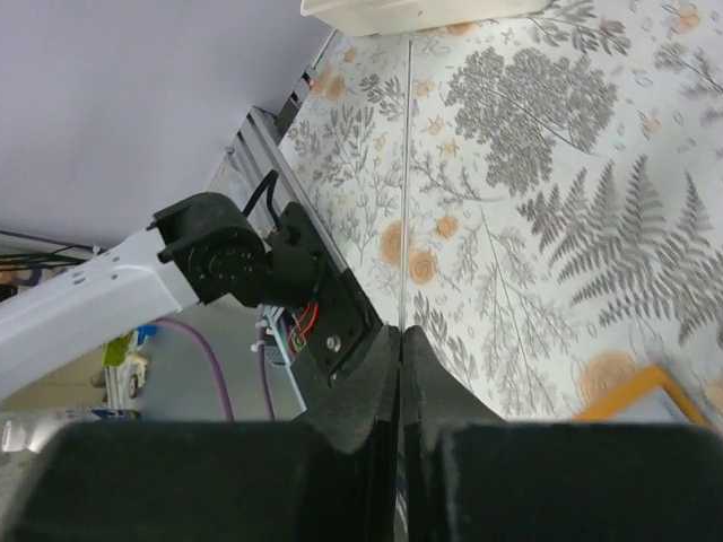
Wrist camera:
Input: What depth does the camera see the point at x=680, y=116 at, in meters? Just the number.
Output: 0.271
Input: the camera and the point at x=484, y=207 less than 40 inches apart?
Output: yep
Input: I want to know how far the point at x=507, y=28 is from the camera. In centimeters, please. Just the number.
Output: 38.0
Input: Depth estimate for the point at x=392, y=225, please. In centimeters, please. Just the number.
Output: 43.6
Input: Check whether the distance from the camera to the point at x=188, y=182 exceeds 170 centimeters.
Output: nope
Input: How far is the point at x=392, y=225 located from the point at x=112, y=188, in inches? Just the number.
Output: 17.6
